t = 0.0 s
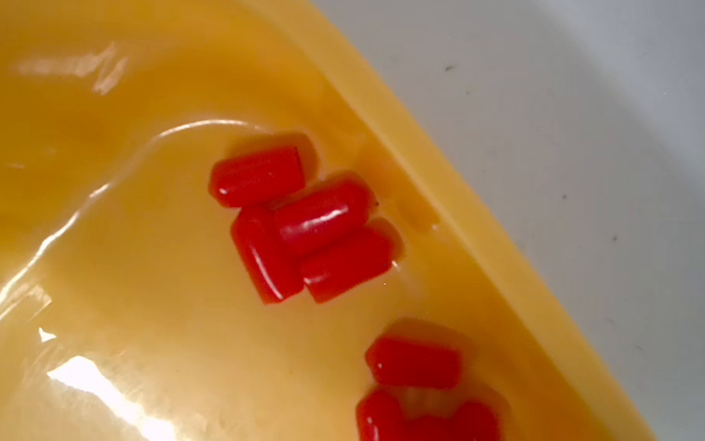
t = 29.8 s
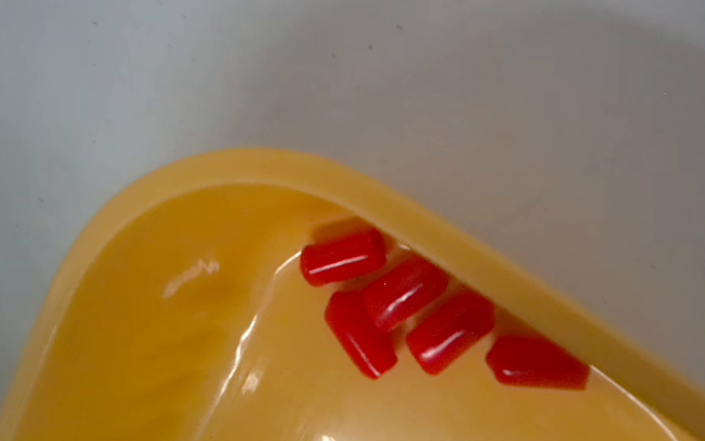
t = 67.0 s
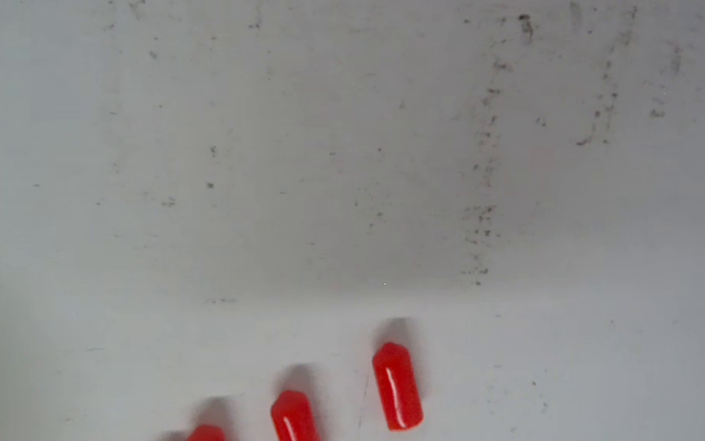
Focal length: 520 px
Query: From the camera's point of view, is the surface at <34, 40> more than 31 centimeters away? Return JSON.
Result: {"value": false}
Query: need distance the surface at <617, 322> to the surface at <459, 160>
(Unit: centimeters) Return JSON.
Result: {"value_cm": 7.4}
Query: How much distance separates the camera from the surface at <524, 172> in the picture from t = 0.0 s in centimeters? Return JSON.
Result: {"value_cm": 14.0}
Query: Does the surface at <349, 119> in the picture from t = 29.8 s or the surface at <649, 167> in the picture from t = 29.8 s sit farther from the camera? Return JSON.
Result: {"value": "surface at <349, 119> in the picture from t = 29.8 s"}
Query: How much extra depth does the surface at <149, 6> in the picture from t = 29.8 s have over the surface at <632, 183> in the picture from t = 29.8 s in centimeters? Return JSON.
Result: {"value_cm": 3.4}
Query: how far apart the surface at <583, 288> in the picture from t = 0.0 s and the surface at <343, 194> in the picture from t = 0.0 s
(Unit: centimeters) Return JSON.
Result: {"value_cm": 6.8}
